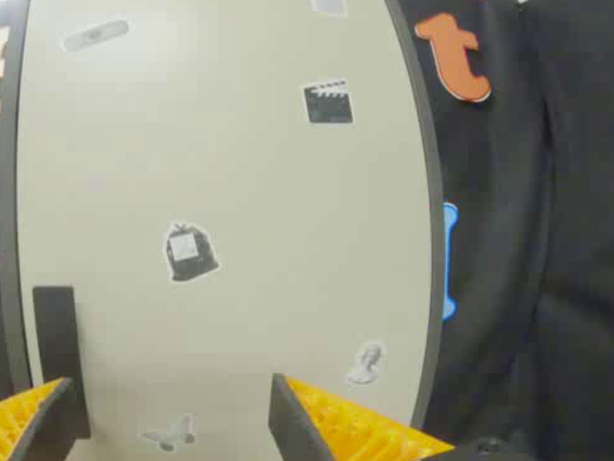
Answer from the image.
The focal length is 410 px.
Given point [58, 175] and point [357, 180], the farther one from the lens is point [357, 180].
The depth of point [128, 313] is 0.273 m.
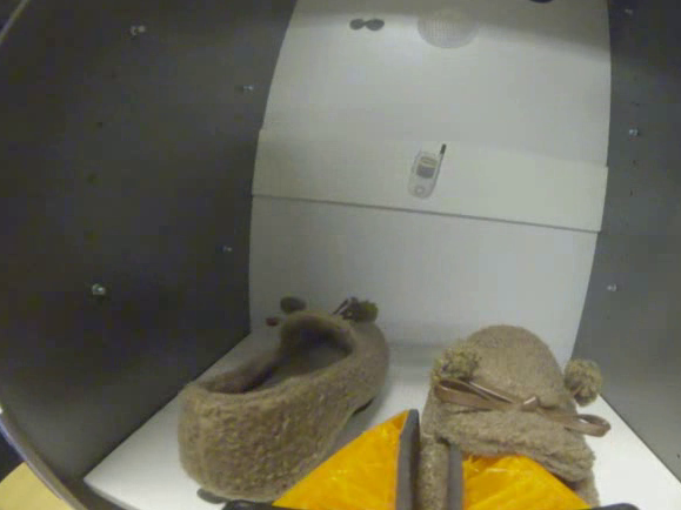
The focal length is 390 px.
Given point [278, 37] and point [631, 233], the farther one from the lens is point [278, 37].
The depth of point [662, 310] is 0.188 m.
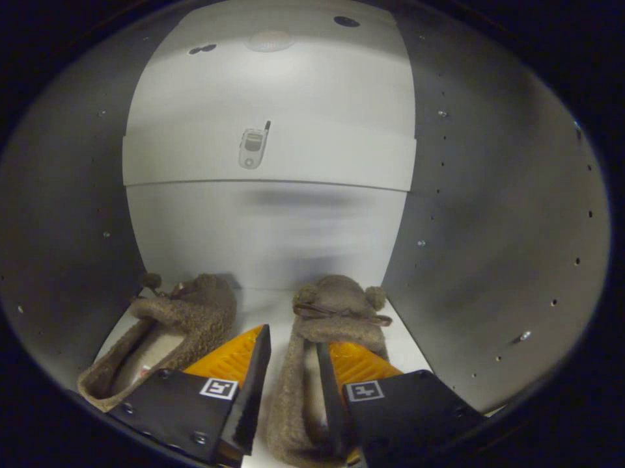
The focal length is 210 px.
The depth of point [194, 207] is 0.201 m.
